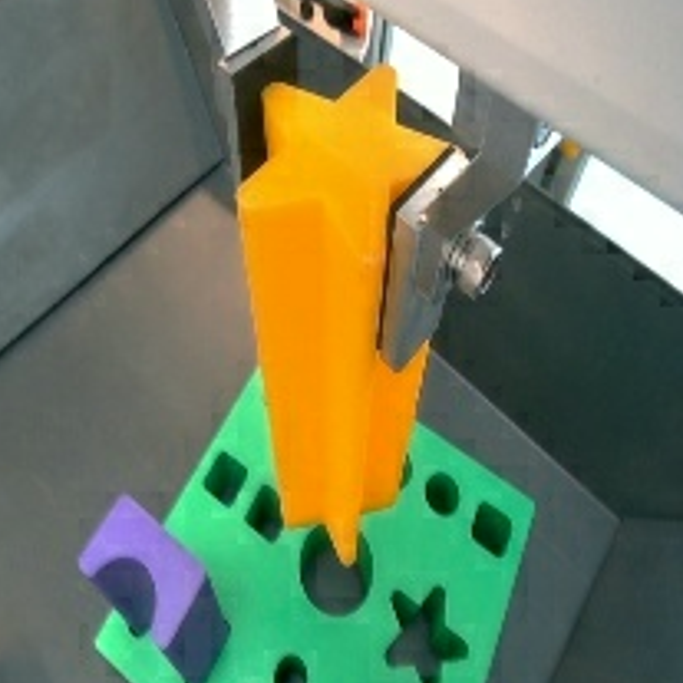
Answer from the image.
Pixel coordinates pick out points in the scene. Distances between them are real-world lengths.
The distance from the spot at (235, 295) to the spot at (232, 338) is 1.5 in.
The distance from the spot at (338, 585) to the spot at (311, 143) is 12.7 in.
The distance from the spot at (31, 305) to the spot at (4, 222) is 2.5 in.
